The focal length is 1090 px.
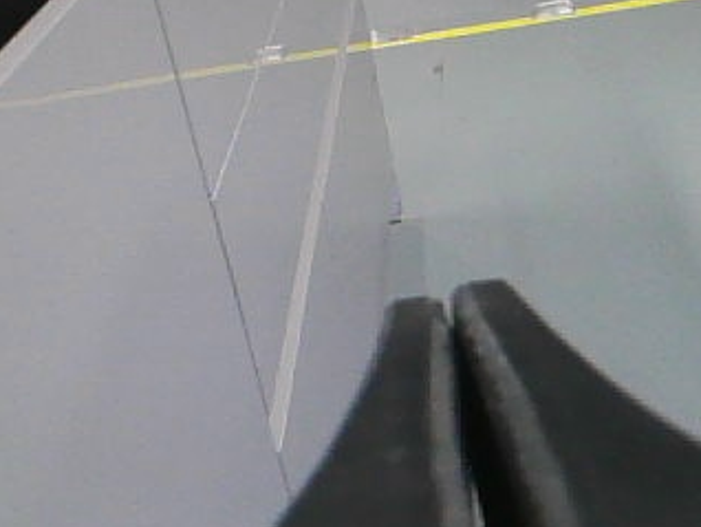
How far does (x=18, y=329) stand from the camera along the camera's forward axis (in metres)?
0.442

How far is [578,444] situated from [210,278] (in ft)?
2.090

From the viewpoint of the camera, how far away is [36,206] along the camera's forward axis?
1.547ft

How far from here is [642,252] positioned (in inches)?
68.49

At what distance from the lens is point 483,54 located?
2.579 metres

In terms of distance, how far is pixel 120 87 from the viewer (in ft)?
1.945

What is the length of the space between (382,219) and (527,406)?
1609 millimetres

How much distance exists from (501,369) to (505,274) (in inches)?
66.13

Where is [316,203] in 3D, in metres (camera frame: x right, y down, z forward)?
(-0.034, -0.059, 1.082)

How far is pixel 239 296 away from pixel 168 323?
0.143 metres

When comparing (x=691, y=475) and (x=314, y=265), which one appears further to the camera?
(x=314, y=265)

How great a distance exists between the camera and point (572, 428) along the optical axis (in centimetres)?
8.3

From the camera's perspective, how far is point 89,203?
528 millimetres

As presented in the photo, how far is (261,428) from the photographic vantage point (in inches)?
30.76

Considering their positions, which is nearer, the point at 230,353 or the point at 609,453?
the point at 609,453

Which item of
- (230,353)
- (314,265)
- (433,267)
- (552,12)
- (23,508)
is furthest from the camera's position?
(552,12)

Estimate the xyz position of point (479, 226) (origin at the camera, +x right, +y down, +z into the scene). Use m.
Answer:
(0.225, -0.065, 1.903)

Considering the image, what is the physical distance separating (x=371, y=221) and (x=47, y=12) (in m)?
1.021

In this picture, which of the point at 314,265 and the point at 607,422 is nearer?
the point at 607,422

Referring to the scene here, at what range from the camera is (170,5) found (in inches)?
27.71

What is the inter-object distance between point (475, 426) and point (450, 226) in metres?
1.828

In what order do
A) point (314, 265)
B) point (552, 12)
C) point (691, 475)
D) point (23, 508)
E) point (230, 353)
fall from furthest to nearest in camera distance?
1. point (552, 12)
2. point (314, 265)
3. point (230, 353)
4. point (23, 508)
5. point (691, 475)

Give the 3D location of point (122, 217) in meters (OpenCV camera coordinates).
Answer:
(-0.120, -0.024, 0.571)
